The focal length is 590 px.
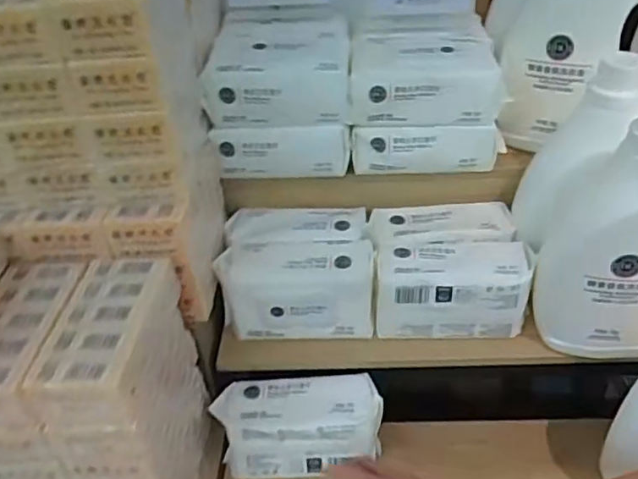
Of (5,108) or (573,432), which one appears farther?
(573,432)

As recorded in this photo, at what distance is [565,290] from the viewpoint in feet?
2.168

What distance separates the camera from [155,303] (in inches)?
23.99

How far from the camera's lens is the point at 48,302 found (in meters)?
0.602

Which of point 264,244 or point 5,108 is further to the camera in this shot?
point 264,244

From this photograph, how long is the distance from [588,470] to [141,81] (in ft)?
2.284

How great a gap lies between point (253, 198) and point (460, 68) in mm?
328

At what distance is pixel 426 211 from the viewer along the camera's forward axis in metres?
0.798

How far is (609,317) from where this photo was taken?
0.665 metres

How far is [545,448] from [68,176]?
66.9 centimetres

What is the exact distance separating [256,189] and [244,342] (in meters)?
0.211

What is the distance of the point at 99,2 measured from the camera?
0.536 metres

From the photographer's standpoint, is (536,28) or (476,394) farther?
(476,394)

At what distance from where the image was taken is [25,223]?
64.1cm

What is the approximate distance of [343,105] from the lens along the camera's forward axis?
72.2 centimetres

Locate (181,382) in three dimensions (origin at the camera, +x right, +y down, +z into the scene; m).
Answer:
(-0.159, 0.166, 0.680)

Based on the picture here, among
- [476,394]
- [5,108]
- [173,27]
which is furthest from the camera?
[476,394]

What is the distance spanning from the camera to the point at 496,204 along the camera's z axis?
0.788m

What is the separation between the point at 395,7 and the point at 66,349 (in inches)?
24.06

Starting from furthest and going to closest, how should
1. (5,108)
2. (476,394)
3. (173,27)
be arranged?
(476,394)
(173,27)
(5,108)

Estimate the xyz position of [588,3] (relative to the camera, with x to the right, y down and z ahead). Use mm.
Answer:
(318, -278, 689)

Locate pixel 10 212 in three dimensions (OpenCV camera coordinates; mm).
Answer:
(-342, -30, 655)

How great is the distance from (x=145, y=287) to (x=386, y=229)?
321 mm
